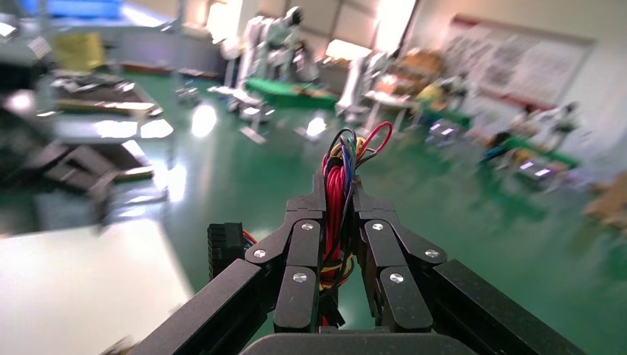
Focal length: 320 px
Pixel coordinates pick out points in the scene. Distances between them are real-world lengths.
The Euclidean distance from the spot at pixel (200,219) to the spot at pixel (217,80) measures 4.51 metres.
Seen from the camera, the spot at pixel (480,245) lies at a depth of 3.04 metres.
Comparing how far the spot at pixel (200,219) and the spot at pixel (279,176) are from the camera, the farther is the spot at pixel (279,176).
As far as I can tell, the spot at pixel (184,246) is 2.05 metres from the camera.
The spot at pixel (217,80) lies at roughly 6.14 metres from the camera.
